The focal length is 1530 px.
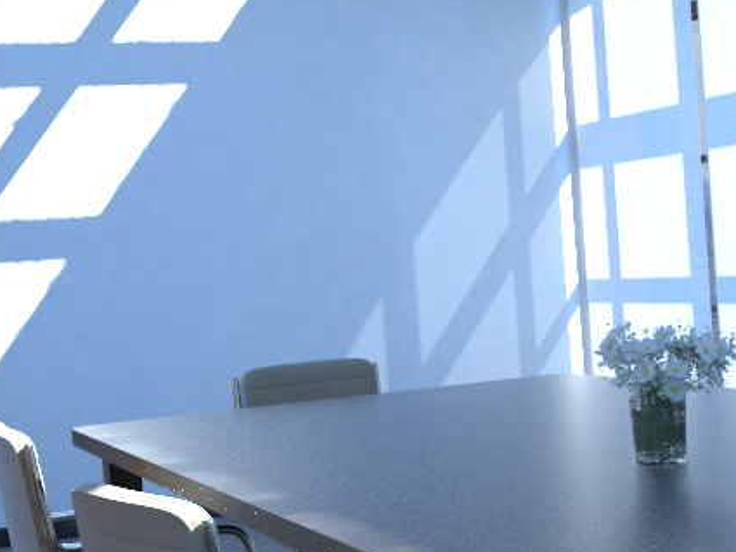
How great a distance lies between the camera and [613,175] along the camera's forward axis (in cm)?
827

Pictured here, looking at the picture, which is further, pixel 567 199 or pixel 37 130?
pixel 567 199

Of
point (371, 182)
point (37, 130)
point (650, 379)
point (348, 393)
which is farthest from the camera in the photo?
point (371, 182)

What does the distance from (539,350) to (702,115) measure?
1.59 meters

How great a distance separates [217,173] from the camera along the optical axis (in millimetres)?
7961

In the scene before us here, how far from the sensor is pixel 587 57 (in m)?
8.44

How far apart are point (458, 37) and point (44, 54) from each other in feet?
7.39

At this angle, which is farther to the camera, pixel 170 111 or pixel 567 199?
pixel 567 199

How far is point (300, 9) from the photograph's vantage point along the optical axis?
8.14 metres

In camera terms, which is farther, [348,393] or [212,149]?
[212,149]

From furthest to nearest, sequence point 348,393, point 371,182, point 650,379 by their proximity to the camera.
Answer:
point 371,182, point 348,393, point 650,379

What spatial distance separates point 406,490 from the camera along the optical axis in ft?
10.2

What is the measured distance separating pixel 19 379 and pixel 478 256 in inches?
101

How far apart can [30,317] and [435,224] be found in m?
2.22

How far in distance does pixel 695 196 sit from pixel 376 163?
1751 mm

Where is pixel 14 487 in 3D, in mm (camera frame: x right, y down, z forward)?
(-863, 518, 3805)

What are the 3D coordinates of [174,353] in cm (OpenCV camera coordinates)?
(-98, 40, 787)

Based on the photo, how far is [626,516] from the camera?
2631 millimetres

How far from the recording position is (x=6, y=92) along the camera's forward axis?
7584 mm

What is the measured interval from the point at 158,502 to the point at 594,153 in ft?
20.5

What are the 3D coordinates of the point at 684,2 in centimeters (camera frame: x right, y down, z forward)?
(157, -135, 752)

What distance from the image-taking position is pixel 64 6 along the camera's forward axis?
7.69m

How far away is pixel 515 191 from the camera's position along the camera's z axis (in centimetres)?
858
